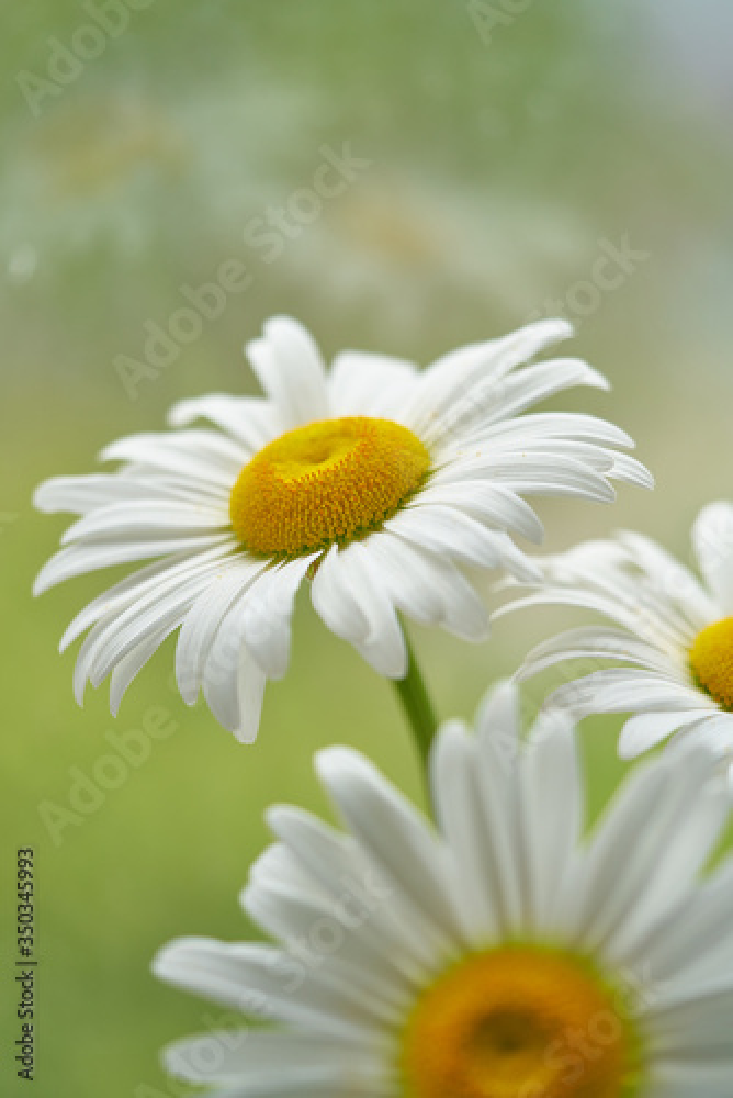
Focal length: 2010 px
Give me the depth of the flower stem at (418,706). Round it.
18cm.
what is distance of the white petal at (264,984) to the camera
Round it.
15cm.
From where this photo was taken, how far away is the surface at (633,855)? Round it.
15cm.
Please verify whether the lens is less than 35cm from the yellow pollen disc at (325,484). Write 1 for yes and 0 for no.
1
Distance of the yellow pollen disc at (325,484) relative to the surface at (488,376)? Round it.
2cm.
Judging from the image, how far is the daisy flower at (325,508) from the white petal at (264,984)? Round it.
5cm.
